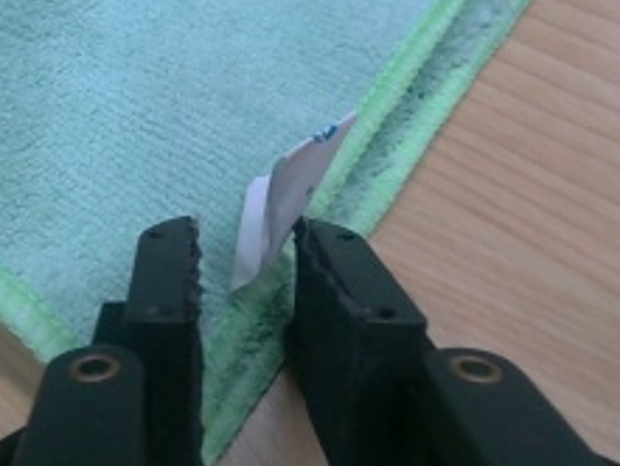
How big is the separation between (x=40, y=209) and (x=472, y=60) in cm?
10.6

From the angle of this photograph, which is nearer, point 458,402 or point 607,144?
point 458,402

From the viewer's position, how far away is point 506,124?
15.0 centimetres

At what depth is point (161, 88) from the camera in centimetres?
12.7

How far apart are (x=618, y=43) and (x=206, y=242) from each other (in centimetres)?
12.4

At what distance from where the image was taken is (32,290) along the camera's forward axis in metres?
0.094

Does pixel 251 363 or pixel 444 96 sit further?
pixel 444 96

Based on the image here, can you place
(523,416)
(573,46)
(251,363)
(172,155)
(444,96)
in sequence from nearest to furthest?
(523,416) < (251,363) < (172,155) < (444,96) < (573,46)

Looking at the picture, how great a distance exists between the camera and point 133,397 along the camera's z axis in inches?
2.43

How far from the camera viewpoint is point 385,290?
0.080m

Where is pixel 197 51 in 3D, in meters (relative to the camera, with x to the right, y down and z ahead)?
(-0.026, -0.041, 0.136)

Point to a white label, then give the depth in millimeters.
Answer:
[290,181], 100 millimeters

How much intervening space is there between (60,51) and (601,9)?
139 mm

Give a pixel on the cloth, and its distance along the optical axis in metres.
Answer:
(93,54), 0.130 metres

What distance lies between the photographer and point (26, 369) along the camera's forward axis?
0.314 ft

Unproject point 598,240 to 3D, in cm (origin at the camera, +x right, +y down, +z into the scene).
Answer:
(5.7, 0.1, 13.6)

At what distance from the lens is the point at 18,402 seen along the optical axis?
9.9cm

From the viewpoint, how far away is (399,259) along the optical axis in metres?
0.127

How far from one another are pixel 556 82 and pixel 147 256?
11.6 cm
